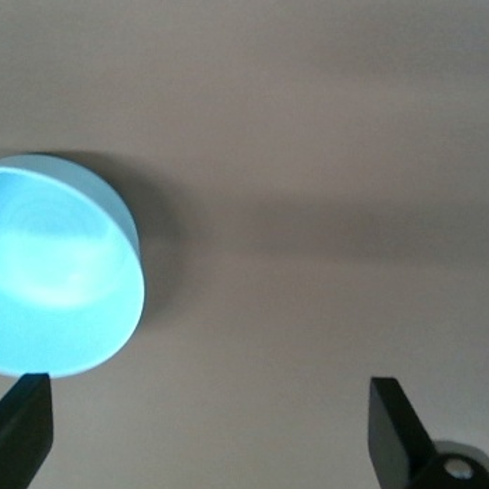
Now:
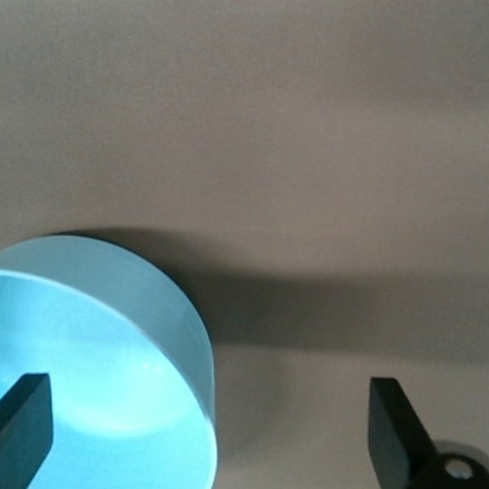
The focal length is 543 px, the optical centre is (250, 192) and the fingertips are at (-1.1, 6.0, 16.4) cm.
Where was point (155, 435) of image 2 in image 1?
[89, 307]
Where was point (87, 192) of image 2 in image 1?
[58, 123]
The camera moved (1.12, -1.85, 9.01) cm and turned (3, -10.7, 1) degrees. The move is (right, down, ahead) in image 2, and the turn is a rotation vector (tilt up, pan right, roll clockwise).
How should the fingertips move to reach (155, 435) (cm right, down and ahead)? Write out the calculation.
Same point in image 1: (89, 307)
Lens distortion: small
Corrected for the turn = (89, 307) rotated by (-3, 10.7, -1) degrees = (196, 334)
Disparity in y = 334 - 435 = -101 px
Pixels from centre = 334 - 192 = 142 px
Depth = (focal length * move down - pixels from centre * move ahead) / disparity = (543 * (-1.85) - 142 * 9.01) / (-101) = (-1004.55 - 1279.42) / (-101) = -2283.97 / (-101) = 22.6 cm
Right of the camera = (x - centre x) * depth / focal length = (155 - 250) * 22.6 / 543 = -4.0 cm
Down from the camera = (y - centre y) * depth / focal length = (435 - 192) * 22.6 / 543 = 10.1 cm
Offset = (right, down, depth) - fingertips = (-4.0, 10.1, 22.6) - (-1.1, 6.0, 16.4) = (-2.9, 4.1, 6.2) cm
Between the fingers? no
